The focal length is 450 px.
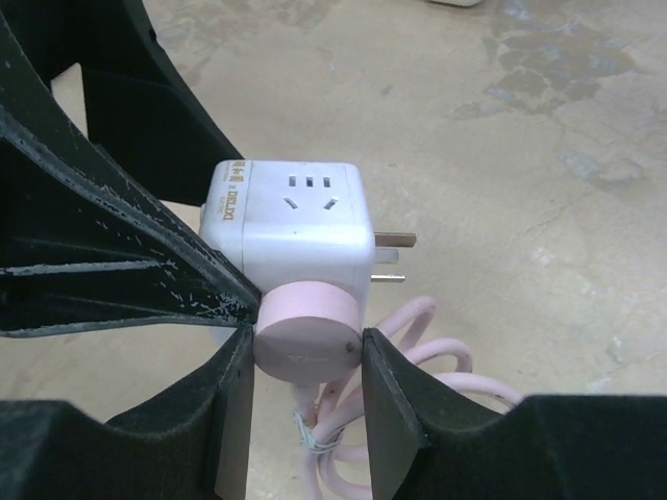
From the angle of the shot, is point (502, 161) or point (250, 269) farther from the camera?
point (502, 161)

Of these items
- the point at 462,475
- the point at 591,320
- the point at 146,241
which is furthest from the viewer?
the point at 591,320

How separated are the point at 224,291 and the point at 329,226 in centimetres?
3.9

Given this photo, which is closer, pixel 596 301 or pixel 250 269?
pixel 250 269

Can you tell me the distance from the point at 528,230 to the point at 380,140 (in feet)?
0.386

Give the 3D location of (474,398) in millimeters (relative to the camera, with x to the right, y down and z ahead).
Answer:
(78, 82, 251)

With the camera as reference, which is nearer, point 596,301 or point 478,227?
point 596,301

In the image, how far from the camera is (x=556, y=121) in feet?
0.969

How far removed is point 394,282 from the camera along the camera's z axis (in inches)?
11.28

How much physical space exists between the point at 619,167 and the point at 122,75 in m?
0.272

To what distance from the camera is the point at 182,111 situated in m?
0.169

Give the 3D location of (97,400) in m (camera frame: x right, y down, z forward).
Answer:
(-0.169, 0.108, 0.314)

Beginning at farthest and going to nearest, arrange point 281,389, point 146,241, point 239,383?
point 281,389 > point 146,241 > point 239,383

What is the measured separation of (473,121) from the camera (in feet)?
1.020

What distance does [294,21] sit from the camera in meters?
0.388

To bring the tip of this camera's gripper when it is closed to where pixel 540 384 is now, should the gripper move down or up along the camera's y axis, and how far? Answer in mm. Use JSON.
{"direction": "down", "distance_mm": 45}

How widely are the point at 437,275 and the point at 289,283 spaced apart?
6.23 inches

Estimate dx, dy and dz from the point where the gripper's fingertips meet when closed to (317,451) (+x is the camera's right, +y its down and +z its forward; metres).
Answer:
(0.002, 0.047, 0.019)

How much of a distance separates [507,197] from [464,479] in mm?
260

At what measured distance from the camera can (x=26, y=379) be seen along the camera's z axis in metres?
0.336

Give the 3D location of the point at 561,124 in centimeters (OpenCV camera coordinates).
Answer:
(14.5, -8.0, 29.4)

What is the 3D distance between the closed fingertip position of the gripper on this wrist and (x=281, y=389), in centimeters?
15.0

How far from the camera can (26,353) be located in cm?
34.5

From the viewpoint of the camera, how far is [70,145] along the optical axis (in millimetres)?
104

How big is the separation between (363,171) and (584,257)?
0.148 metres

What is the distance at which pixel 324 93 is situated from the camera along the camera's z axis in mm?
353

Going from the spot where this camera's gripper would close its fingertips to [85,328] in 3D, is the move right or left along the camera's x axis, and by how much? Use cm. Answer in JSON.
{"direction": "left", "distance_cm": 6.8}
